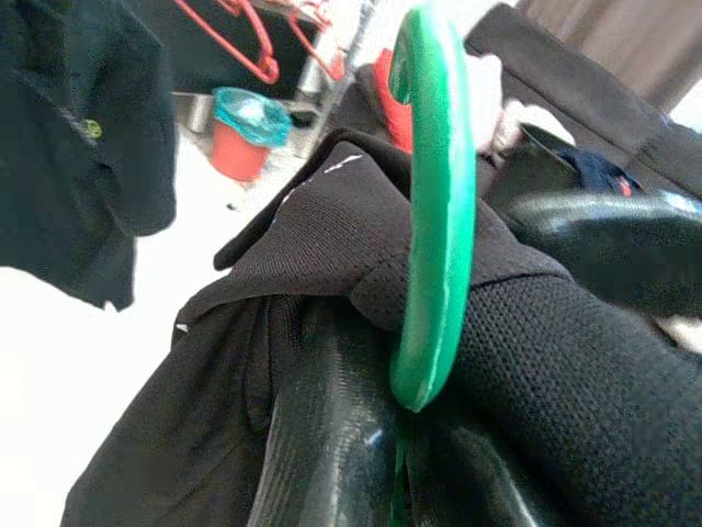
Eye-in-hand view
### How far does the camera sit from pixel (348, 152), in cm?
11.9cm

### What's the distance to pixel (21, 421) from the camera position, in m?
0.774m

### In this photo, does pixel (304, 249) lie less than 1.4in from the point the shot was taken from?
No

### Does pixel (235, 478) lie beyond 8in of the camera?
No

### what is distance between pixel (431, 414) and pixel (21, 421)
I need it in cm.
96.7cm

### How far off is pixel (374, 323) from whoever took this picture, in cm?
6.8cm

